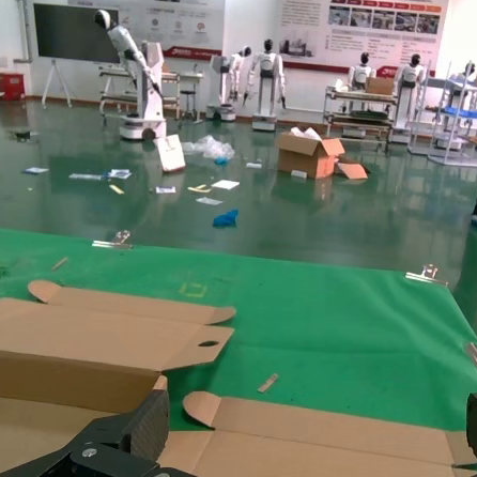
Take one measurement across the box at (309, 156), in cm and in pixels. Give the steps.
Physical span ≈ 60.5 cm
Edges: (279, 152), (335, 160)
Span in pixels = √((335 − 279)² + (160 − 152)²) = 57 px
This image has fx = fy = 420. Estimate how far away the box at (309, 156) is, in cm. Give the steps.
Depth = focal length × physical span / span in pixels = 420 × 60.5 / 57 = 445.8 cm
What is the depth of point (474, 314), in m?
2.150
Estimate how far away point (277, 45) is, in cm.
610.3
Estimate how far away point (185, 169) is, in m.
4.284
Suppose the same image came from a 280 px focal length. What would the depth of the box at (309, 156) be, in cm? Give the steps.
Depth = focal length × physical span / span in pixels = 280 × 60.5 / 57 = 297.2 cm
